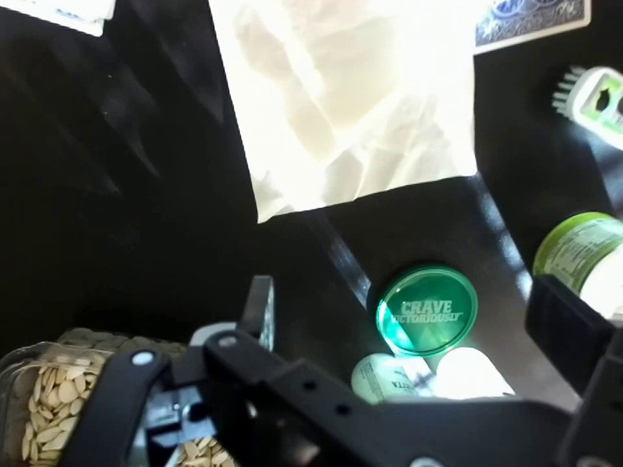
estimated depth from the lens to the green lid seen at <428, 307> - 0.396 m
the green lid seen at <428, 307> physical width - 0.085 m
